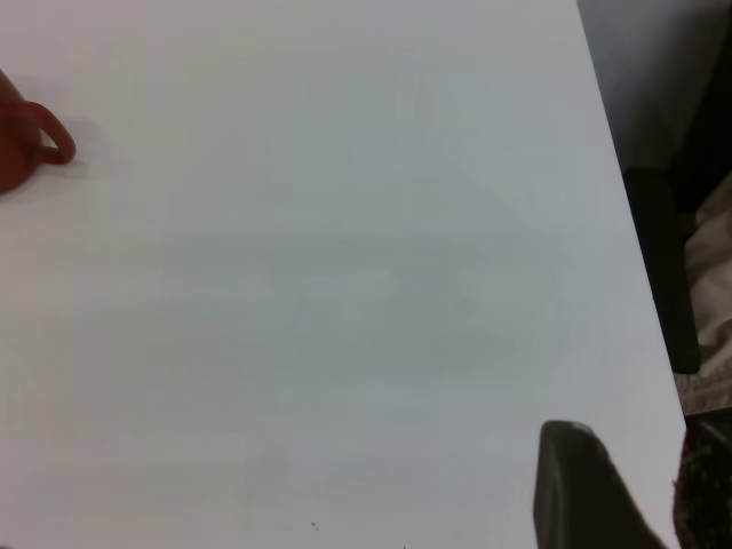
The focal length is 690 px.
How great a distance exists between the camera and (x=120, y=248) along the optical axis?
53.7 cm

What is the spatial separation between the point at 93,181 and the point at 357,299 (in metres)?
0.239

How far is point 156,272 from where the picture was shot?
52.7 centimetres

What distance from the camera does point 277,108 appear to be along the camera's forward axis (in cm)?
60.3

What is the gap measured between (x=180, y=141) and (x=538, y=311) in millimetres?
323

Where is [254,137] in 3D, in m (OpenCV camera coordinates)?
(-0.089, -0.121, 0.588)

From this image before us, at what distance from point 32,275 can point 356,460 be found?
281mm

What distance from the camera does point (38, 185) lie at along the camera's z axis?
0.565 meters

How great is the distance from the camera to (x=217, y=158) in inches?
22.74

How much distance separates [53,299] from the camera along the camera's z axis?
1.694ft

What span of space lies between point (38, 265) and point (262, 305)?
174 mm

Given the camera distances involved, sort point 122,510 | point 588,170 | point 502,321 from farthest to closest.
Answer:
1. point 588,170
2. point 502,321
3. point 122,510

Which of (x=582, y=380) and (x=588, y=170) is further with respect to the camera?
(x=588, y=170)

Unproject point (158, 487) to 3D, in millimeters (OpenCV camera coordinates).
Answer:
(-130, 134, 451)

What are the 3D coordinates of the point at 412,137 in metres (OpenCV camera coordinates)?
(0.044, -0.121, 0.588)

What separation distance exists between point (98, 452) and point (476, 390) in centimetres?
25.6

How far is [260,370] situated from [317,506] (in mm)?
102

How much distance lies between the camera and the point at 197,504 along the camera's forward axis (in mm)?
446

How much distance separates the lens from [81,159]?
57.7 centimetres

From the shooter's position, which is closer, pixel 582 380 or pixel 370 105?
pixel 582 380

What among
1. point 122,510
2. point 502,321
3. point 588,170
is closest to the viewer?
point 122,510

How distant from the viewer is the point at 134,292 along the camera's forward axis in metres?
0.519
